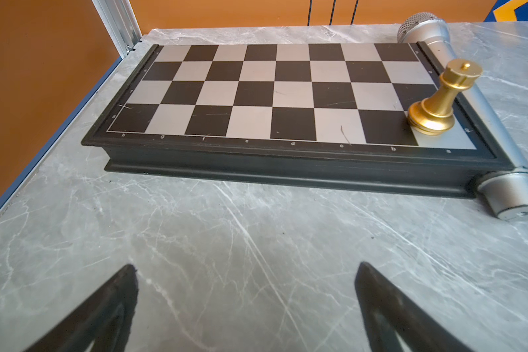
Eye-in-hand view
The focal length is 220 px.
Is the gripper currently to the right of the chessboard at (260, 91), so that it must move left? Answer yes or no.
No
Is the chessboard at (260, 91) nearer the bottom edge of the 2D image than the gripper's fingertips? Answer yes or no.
No.
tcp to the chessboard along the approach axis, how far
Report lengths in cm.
15.1 cm or so.
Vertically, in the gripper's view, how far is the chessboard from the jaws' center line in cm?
Just 3.8 cm up.
